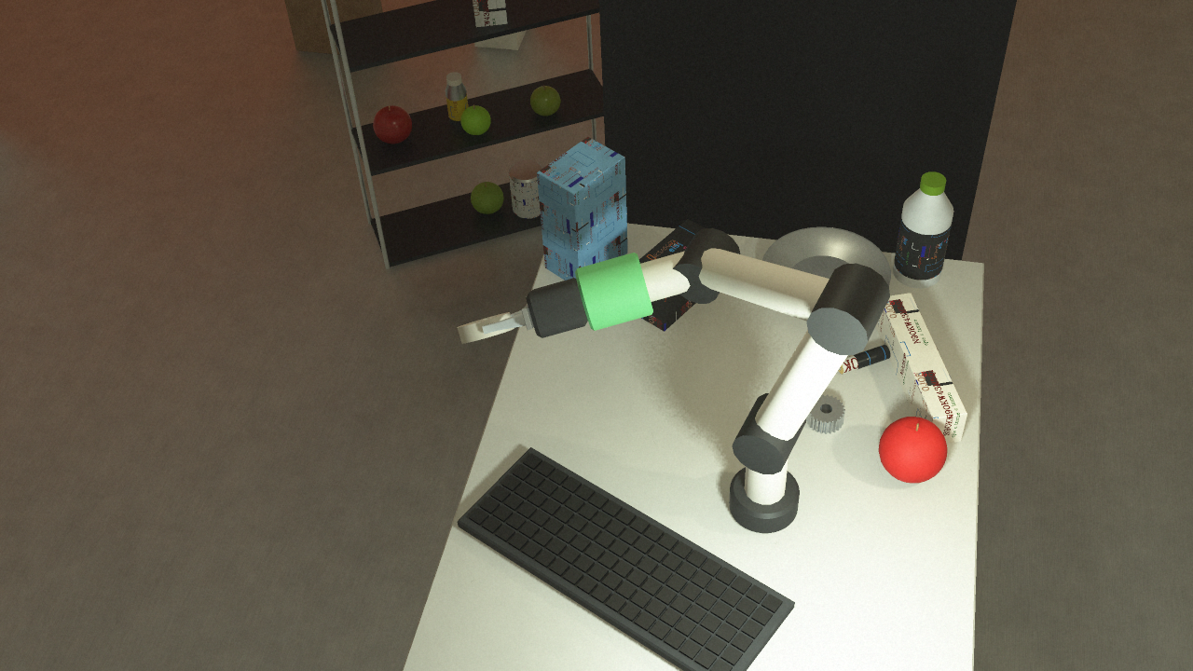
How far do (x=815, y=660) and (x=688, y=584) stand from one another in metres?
0.153

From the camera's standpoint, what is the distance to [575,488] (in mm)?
1551

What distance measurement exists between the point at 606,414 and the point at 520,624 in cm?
30.1

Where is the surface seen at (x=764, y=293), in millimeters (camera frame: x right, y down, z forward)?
(168, -42, 1374)

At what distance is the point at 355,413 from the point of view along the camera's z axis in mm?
2636

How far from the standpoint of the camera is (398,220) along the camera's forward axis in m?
2.996

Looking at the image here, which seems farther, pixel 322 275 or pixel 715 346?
pixel 322 275

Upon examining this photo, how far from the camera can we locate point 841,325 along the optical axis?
1.245m

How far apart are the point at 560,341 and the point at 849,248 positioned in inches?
15.93

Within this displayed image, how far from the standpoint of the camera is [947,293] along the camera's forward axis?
5.788 feet

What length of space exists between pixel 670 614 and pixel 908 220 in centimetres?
59.8

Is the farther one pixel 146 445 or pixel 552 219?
pixel 146 445

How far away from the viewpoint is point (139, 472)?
2.557m

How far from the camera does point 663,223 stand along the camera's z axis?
92.47 inches

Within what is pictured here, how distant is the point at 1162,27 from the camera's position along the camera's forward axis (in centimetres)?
339.6

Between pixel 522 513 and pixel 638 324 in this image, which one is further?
pixel 638 324

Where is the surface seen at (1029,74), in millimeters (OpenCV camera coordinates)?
(1033, -624, 3287)
